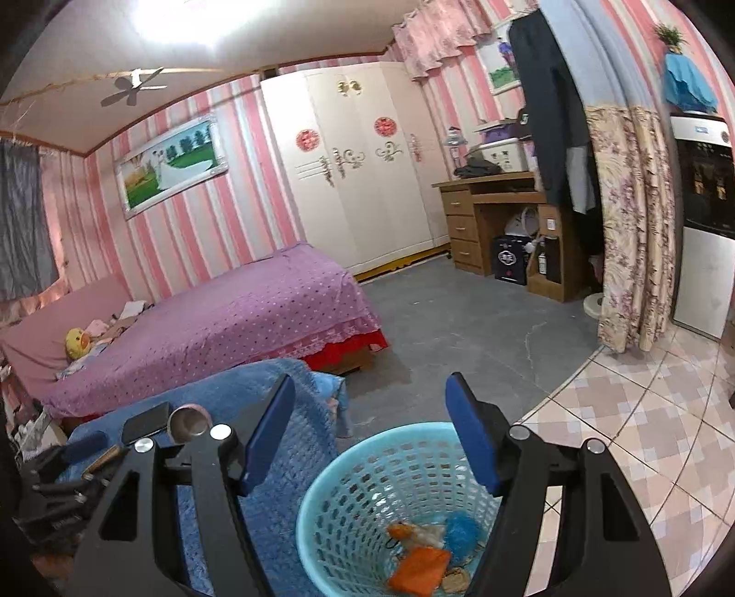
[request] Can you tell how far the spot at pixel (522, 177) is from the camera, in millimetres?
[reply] Approx. 1277 mm.
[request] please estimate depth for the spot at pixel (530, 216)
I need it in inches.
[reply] Approx. 59.8 in.
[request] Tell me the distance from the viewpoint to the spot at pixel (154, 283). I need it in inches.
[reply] Approx. 97.4 in.
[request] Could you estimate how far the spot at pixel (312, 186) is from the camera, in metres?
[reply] Approx. 2.261 m.
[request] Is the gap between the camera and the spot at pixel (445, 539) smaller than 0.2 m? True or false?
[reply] False.
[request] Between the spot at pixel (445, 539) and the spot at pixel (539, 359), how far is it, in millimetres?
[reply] Approx. 916 mm.
